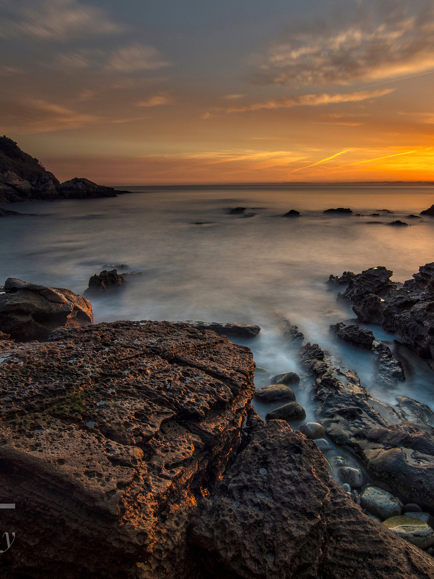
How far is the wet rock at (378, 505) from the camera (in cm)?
244.7
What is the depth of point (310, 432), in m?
3.225
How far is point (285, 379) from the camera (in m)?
4.285
